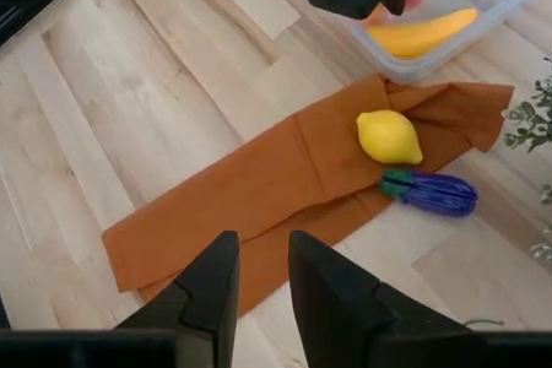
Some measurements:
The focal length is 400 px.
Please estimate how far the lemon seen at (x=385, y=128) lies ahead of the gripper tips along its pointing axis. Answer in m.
0.235 metres
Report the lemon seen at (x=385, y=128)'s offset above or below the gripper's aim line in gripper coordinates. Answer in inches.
0.8 inches down
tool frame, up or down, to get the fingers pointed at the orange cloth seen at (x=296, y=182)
down
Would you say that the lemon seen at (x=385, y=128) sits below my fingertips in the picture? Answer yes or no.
no
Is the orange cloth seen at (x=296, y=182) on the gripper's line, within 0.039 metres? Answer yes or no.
no
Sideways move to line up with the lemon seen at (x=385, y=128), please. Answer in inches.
4.8 inches to the right
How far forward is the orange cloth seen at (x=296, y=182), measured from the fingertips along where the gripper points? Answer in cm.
25.1 centimetres
